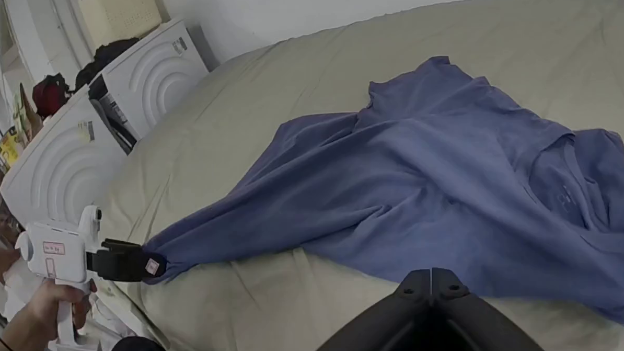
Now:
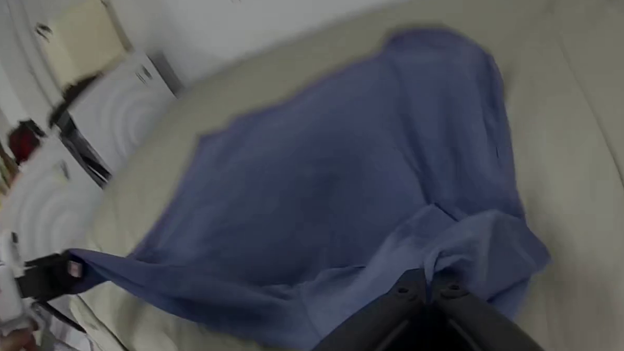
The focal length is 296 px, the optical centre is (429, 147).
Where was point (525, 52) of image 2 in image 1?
[580, 73]
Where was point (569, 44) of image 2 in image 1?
[620, 70]
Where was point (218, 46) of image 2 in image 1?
[255, 28]
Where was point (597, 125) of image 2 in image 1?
out of view
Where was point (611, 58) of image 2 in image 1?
out of view
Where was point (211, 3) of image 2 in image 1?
out of view
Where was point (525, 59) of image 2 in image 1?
[581, 79]
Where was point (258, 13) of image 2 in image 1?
out of view
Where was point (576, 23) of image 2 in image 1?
out of view
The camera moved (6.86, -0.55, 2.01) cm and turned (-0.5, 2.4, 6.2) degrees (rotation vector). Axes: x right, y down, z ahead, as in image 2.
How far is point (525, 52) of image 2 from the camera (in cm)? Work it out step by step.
Match in image 1: (580, 73)
Lens distortion: too large to triangulate
Depth by eye ~ 43.6 cm
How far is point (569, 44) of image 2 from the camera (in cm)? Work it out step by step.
Match in image 1: (620, 70)
Lens distortion: too large to triangulate
Depth by eye ~ 42.2 cm
